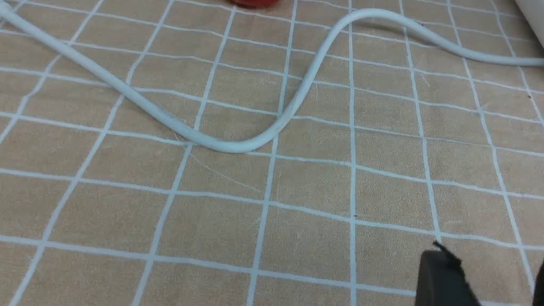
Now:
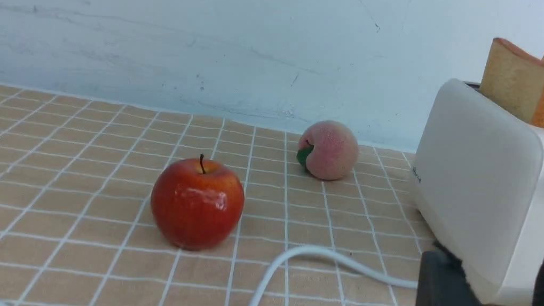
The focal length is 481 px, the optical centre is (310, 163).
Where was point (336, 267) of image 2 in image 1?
[405, 36]
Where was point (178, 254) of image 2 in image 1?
[233, 10]
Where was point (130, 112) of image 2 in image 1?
out of view
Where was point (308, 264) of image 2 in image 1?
[374, 31]
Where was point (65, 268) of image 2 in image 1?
[115, 14]
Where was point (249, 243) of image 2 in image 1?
[309, 6]
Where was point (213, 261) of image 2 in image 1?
[271, 20]
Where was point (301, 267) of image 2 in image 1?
[366, 34]
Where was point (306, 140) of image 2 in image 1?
out of view
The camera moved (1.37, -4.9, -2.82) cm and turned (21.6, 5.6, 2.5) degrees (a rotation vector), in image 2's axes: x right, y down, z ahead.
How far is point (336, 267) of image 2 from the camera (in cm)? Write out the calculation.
Same point in image 1: (405, 36)
Lens distortion: small
Corrected for the turn = (405, 36) rotated by (-21.6, -5.6, -2.5) degrees = (353, 218)
Parallax in y = 218 − 267 = -49 px
Pixels from centre = 218 − 163 = 55 px
Depth = (focal length × move down − pixels from centre × move ahead) / parallax = (481 × (-4.9) − 55 × (-2.82)) / (-49) = (-2356.9 − (-155.1)) / (-49) = -2201.8 / (-49) = 44.9 cm
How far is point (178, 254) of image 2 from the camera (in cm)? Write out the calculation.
Same point in image 1: (233, 10)
Lens distortion: small
Corrected for the turn = (233, 10) rotated by (-21.6, -5.6, -2.5) degrees = (185, 200)
Parallax in y = 200 − 254 = -54 px
Pixels from centre = 200 − 163 = 37 px
Depth = (focal length × move down − pixels from centre × move ahead) / parallax = (481 × (-4.9) − 37 × (-2.82)) / (-54) = (-2356.9 − (-104.34)) / (-54) = -2252.56 / (-54) = 41.7 cm
